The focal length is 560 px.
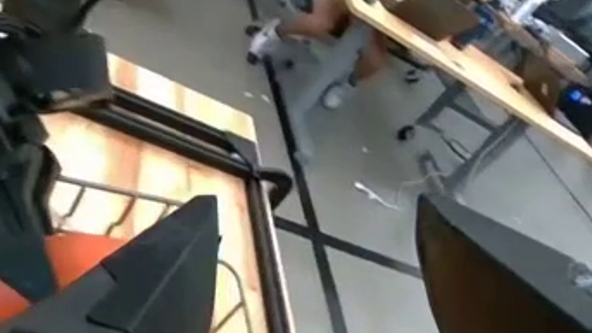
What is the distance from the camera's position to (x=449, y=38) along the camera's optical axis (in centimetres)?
282.1

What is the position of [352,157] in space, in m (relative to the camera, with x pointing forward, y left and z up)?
(3.090, -0.306, 0.052)

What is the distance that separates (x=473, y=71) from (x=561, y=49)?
987 millimetres

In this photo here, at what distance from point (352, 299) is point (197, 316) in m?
2.211

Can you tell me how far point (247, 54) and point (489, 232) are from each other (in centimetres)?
320.5

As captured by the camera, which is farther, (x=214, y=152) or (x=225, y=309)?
(x=214, y=152)

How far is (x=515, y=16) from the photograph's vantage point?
3.323 m

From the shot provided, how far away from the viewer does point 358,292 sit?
2.278 m

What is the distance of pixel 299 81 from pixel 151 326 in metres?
3.122

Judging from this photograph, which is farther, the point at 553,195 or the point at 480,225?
the point at 553,195

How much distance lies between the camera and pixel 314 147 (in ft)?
9.500

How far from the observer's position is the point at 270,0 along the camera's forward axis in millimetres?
4081

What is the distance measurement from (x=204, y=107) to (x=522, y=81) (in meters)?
2.679

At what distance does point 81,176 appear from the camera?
0.666 metres

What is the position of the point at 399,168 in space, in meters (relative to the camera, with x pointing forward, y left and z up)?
(3.360, -0.607, -0.005)

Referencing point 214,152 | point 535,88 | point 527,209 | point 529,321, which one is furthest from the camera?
point 527,209

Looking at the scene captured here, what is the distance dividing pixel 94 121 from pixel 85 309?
2.405ft

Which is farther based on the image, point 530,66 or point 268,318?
point 530,66

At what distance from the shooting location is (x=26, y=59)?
286 millimetres

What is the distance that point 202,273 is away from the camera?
0.094 metres

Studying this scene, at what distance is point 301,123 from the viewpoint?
9.215 ft

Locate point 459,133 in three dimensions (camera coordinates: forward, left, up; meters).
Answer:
(4.117, -1.183, 0.245)

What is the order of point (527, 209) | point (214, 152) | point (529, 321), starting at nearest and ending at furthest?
point (529, 321) → point (214, 152) → point (527, 209)
